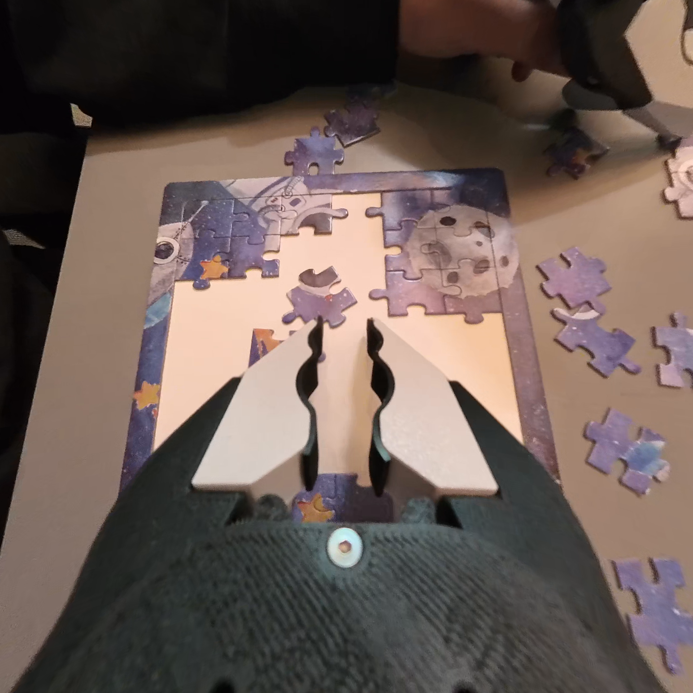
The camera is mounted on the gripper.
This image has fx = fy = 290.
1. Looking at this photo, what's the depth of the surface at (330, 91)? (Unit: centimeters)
The distance between the lens and the surface at (330, 91) is 20.7 cm.
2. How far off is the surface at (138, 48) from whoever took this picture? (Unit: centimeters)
From the lens, the surface at (138, 48) is about 17.4 cm away.
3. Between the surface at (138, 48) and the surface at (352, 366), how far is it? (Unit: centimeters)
Going straight from the surface at (352, 366) to the surface at (138, 48) covers 22.8 cm.
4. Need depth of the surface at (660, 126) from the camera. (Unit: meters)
Measured from the camera, the surface at (660, 126) is 0.166 m away.
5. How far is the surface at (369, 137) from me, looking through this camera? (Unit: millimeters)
The depth of the surface at (369, 137) is 196 mm.
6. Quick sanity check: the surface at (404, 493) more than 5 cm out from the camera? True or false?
true
